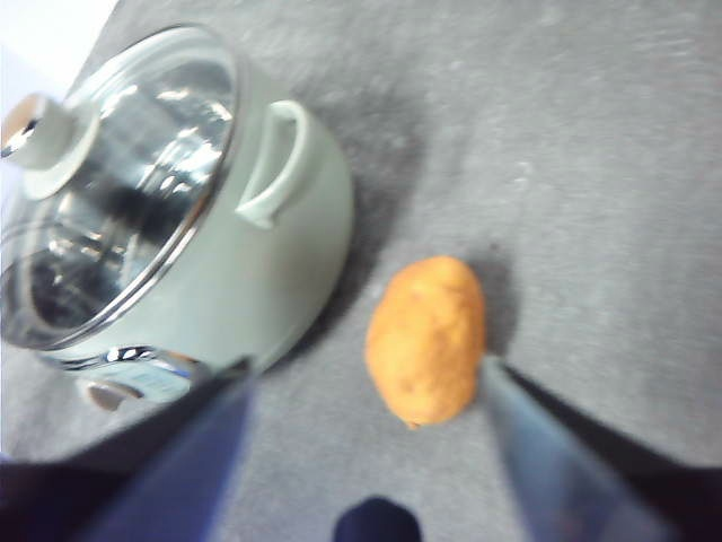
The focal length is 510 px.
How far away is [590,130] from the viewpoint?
0.323m

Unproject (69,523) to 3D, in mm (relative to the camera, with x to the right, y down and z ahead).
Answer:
(-38, 32, 64)

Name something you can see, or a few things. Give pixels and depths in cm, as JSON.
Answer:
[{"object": "pot", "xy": [227, 260], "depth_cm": 28.3}, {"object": "potato", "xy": [429, 337], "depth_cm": 26.5}, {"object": "table", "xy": [587, 169], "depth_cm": 31.3}]

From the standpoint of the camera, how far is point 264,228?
290 millimetres

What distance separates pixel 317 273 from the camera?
336mm

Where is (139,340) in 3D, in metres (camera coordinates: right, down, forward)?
(-0.130, 0.040, 0.287)

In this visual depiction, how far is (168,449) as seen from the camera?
0.287ft

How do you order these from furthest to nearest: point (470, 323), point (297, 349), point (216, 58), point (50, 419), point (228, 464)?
point (50, 419) → point (297, 349) → point (216, 58) → point (470, 323) → point (228, 464)

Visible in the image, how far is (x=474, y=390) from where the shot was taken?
288 mm

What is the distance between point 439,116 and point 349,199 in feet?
0.327

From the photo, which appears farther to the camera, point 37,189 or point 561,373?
point 37,189

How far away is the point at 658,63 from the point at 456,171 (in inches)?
5.45

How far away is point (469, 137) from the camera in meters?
0.371

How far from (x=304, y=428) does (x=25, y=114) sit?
0.836 ft

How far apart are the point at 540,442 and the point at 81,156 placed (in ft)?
0.978

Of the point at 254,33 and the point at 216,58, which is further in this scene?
the point at 254,33

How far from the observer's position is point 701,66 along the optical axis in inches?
11.86

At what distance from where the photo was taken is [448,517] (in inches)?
10.90
